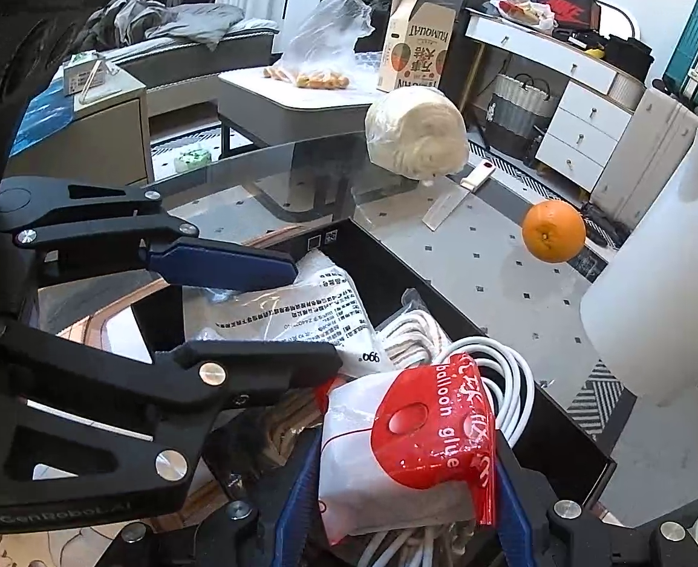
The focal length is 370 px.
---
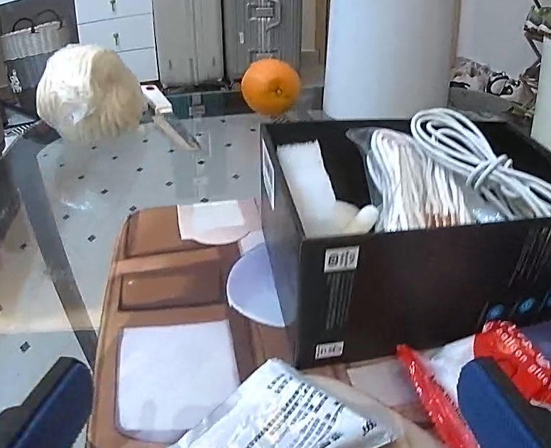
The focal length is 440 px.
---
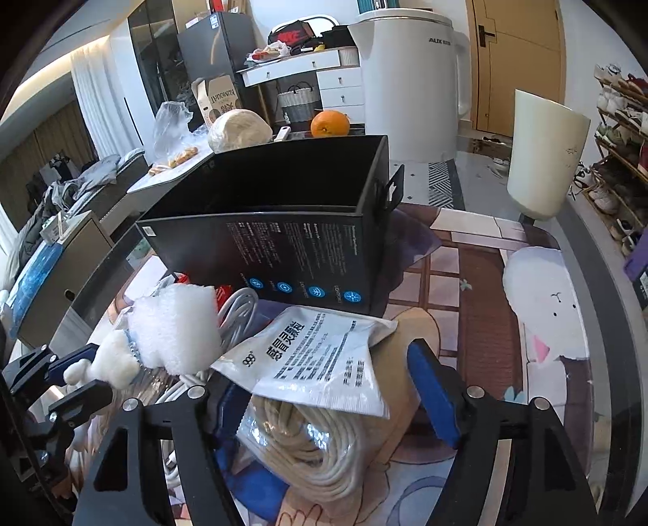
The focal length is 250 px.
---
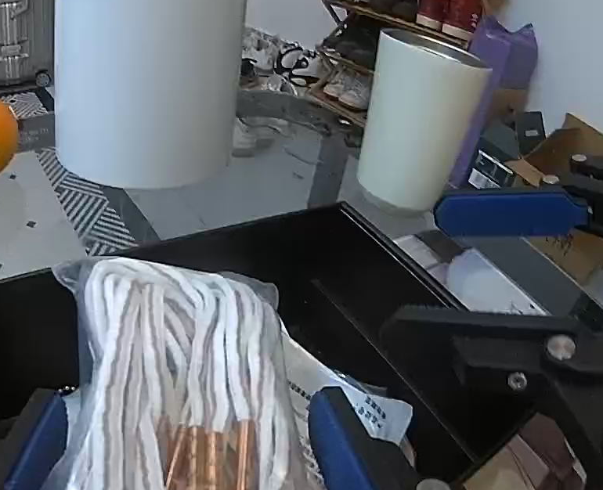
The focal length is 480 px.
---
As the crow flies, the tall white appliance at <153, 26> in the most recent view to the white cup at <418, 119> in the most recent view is 18 centimetres.
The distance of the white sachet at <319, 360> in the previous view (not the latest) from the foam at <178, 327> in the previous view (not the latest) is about 6 centimetres.
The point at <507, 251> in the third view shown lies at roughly 17 centimetres from the camera.
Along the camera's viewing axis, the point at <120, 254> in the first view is 12 centimetres out.
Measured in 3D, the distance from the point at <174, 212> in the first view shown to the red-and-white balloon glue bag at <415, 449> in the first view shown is 31 centimetres.
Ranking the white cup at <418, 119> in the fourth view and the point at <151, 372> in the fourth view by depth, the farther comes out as the white cup at <418, 119> in the fourth view.
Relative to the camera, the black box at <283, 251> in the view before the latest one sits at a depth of 12 centimetres.
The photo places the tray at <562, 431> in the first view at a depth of 13 centimetres.
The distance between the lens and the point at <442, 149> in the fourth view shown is 34 centimetres.
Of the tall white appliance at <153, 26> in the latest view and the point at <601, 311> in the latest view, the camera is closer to the tall white appliance at <153, 26> in the latest view.
